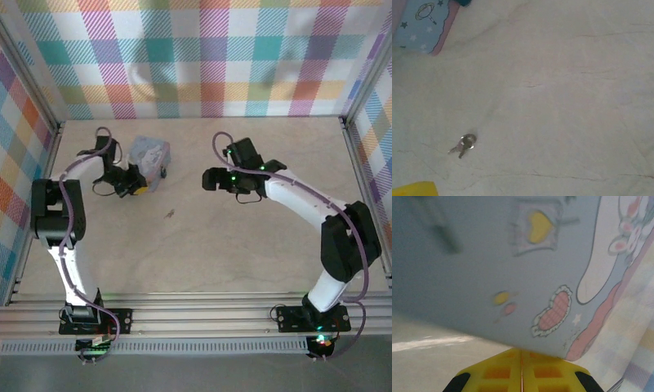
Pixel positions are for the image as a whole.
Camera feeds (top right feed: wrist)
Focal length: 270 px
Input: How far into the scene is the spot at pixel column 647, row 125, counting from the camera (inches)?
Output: That's 7.7 inches.
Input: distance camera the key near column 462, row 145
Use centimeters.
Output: It's 27.9 centimeters away.
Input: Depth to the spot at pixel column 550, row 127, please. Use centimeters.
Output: It's about 23.6 centimeters away.
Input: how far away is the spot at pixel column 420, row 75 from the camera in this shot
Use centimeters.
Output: Approximately 32.5 centimeters.
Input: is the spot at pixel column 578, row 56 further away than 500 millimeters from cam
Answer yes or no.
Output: no
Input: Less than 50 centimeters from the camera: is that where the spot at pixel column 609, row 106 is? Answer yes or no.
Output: yes
